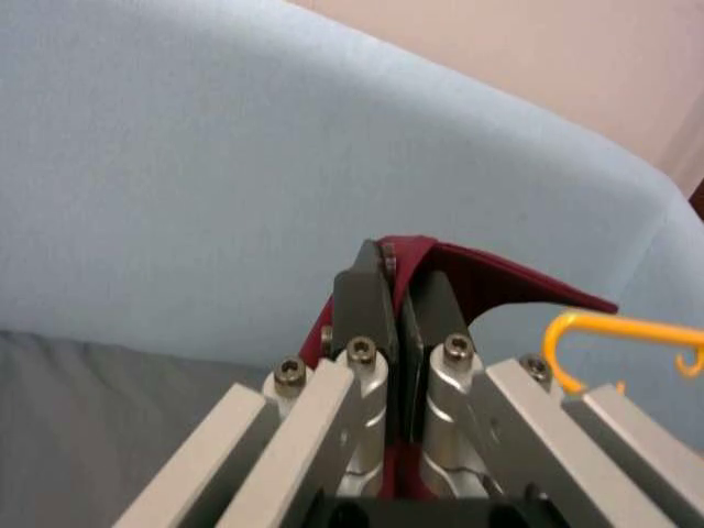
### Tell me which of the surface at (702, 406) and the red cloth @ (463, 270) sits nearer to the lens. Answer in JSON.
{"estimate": "red cloth @ (463, 270)"}

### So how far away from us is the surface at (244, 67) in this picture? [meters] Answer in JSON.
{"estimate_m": 0.412}

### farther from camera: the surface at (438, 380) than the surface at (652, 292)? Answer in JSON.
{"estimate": false}

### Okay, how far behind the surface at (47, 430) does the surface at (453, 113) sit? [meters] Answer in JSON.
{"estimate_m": 0.100}

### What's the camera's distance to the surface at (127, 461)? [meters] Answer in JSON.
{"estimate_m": 0.379}

